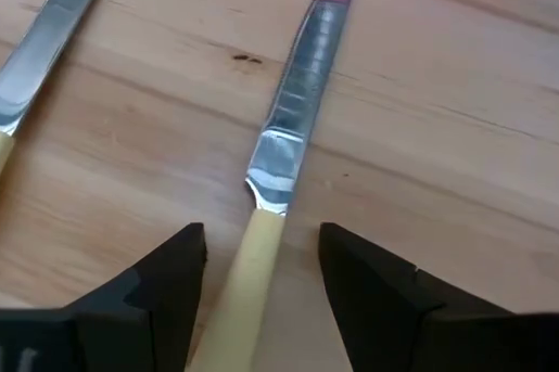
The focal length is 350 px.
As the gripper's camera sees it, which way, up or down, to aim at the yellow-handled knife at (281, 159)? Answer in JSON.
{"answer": "up"}
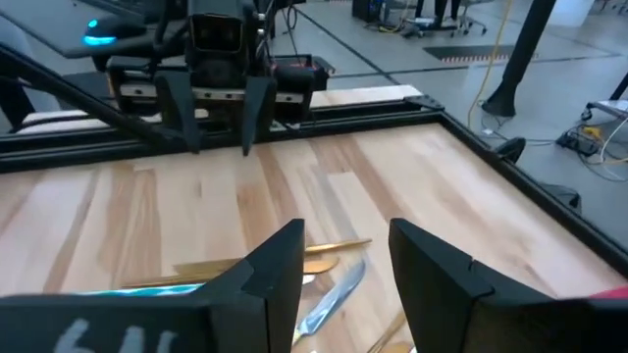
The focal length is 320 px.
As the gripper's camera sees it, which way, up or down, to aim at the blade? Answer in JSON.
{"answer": "down"}
